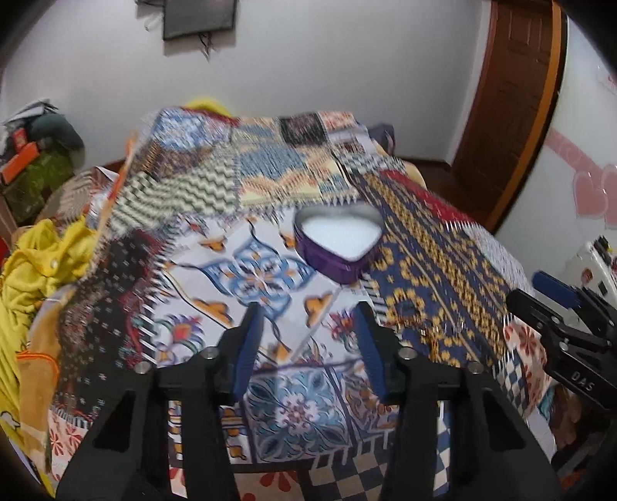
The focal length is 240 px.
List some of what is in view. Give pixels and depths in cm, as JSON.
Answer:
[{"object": "patchwork-print bedspread", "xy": [266, 270], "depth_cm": 23.9}]

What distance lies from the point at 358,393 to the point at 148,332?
0.163m

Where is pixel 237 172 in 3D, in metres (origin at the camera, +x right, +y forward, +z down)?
(-0.113, 0.349, -0.120)

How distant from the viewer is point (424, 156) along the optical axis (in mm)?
1867

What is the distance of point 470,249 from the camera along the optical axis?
0.267 m

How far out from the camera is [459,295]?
8.39 inches

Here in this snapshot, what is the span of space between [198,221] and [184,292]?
0.115 meters

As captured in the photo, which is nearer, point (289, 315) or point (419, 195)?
point (289, 315)

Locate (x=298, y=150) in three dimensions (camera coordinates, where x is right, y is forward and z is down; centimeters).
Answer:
(-2.0, 41.4, -18.0)

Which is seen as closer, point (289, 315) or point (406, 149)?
point (289, 315)

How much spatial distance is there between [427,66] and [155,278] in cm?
199.6

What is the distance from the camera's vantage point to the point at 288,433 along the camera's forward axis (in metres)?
0.116

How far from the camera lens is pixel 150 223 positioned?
0.277 m

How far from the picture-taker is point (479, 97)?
129.0 centimetres

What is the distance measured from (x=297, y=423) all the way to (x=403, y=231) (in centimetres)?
25.0

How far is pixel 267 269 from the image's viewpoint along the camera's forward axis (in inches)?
9.47

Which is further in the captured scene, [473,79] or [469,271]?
[473,79]

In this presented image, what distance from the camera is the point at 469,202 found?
168.1cm
